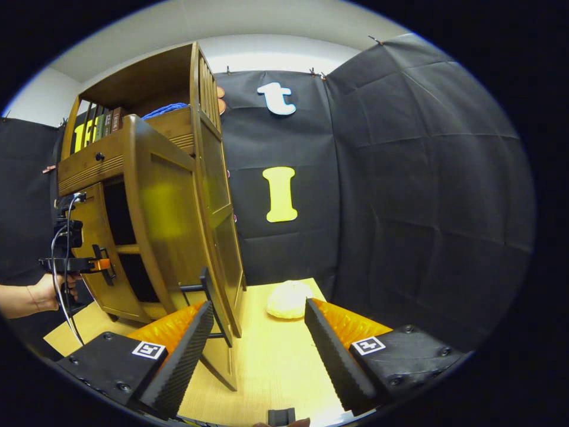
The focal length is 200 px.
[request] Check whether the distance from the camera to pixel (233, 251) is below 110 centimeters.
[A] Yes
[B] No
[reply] A
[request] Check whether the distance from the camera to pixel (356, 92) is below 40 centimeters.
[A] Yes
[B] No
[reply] B
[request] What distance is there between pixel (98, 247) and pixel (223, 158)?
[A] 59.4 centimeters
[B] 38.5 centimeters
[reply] A
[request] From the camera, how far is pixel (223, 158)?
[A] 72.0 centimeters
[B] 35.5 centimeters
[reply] A
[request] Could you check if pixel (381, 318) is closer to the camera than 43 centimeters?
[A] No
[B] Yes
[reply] A
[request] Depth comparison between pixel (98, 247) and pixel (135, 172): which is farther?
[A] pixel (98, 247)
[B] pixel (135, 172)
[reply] A
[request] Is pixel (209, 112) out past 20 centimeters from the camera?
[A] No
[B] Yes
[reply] B
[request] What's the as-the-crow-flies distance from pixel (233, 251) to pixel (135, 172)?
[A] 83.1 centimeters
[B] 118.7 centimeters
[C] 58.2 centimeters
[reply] C
